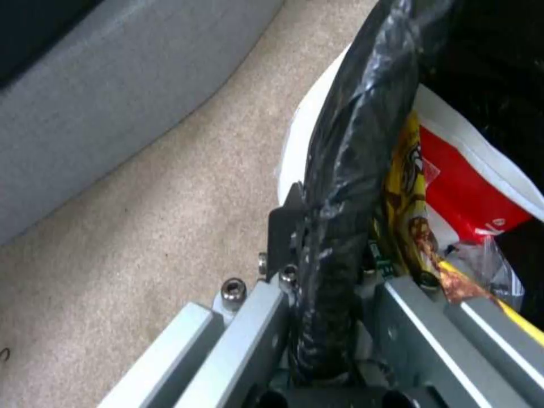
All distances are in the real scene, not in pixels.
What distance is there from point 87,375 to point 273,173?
1.056ft

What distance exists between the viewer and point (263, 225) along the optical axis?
1.256 ft

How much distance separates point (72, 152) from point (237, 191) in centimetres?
23.1

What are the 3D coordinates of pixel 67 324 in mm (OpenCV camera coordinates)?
(-289, 125, 388)

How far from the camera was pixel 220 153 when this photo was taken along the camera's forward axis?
427mm

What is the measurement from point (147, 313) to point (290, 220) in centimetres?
30.6

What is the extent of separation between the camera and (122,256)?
40.2 centimetres

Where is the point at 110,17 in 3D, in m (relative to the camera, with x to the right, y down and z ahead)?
(-0.186, -0.165, 0.316)

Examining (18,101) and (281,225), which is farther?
(18,101)

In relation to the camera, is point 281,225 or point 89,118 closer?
point 281,225

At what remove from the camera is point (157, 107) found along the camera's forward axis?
41.1cm

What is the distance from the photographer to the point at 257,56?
483 mm

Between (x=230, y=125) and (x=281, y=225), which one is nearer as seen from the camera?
(x=281, y=225)

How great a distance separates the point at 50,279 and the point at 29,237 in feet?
0.25

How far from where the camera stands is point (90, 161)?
403 mm

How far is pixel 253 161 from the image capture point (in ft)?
1.36

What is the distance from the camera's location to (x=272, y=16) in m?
0.49
